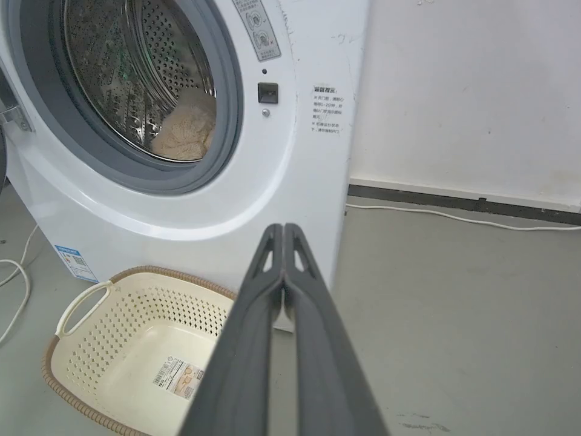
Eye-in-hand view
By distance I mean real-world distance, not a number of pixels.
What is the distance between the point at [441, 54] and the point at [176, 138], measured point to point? 63.1 centimetres
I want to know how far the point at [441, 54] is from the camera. 69.4 centimetres
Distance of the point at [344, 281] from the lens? 72.8 centimetres
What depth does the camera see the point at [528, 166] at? 80.3 centimetres
